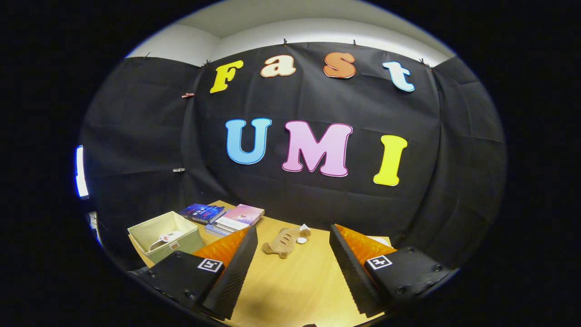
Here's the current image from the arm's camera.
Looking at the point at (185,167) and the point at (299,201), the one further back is the point at (185,167).
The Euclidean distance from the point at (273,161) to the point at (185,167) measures 32 in.
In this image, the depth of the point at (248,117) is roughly 33 in.
